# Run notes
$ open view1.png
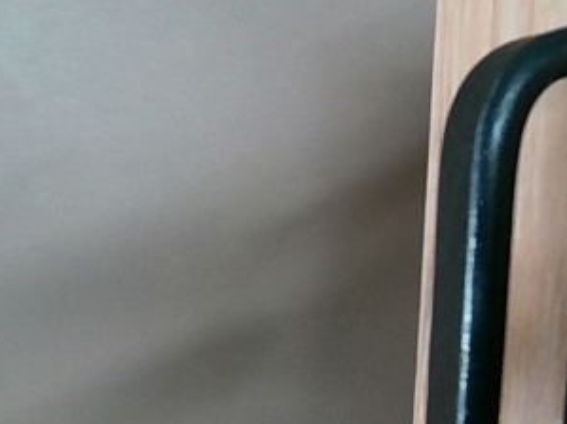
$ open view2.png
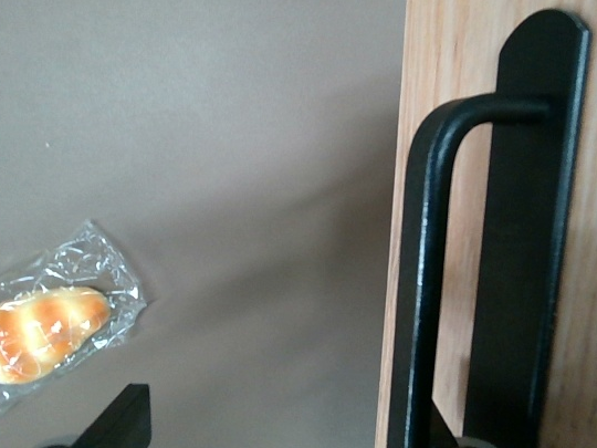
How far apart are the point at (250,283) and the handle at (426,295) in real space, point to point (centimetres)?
27.3 centimeters.
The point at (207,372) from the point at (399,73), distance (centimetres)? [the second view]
29.7 centimeters.
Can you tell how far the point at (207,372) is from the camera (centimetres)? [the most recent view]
36.4 centimeters.
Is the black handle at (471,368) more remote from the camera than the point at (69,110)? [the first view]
No.
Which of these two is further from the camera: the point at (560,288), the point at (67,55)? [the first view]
The point at (67,55).
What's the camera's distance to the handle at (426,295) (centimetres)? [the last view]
9.7 centimeters.
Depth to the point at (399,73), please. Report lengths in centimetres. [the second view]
35.2 centimeters.
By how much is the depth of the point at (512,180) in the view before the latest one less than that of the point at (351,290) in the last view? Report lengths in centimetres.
28.3 centimeters.
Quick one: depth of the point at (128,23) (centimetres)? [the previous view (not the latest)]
33.2 centimeters.
